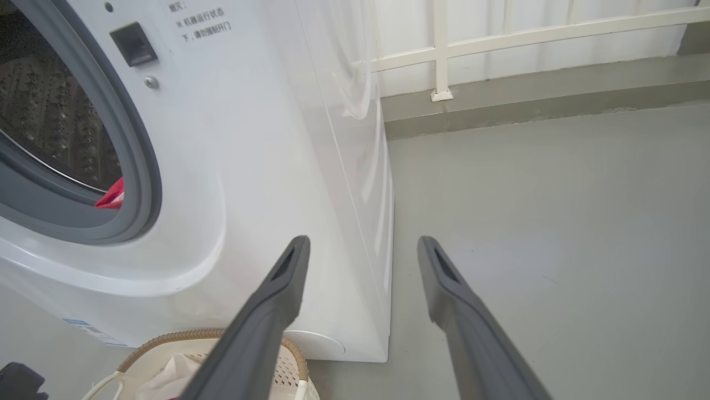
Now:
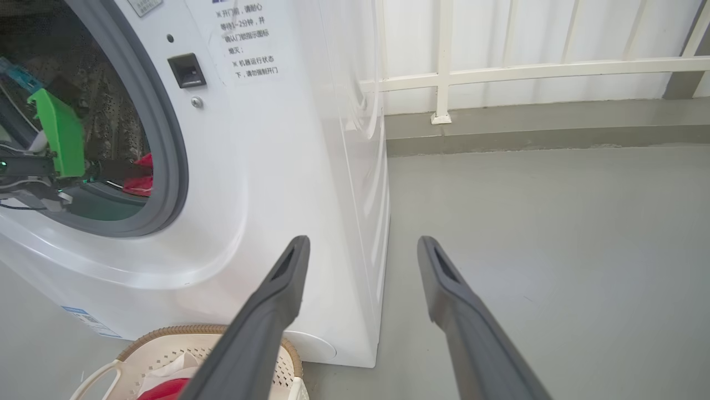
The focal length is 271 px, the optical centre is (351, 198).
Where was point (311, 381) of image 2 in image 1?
[321, 379]
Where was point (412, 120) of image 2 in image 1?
[411, 100]
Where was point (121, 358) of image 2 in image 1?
[121, 369]
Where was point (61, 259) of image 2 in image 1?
[51, 271]
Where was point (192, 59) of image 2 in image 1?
[136, 30]
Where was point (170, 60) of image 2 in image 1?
[112, 34]
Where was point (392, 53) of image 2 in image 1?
[385, 29]
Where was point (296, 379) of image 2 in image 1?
[301, 382]
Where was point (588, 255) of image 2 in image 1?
[609, 226]
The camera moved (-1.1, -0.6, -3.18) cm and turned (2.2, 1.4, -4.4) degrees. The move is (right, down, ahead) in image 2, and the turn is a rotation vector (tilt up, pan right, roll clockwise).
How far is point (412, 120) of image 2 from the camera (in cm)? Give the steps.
Same point in image 1: (411, 100)
Lens distortion: small
Without the rotation = (411, 100) rotated by (-2.2, -1.4, 4.4) degrees = (410, 117)
Disparity in y = 117 - 120 = -3 px, too small to triangulate
Depth ≈ 99.8 cm
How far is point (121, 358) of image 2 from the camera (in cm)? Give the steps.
Same point in image 1: (121, 369)
Lens distortion: too large to triangulate
Depth ≈ 36.6 cm
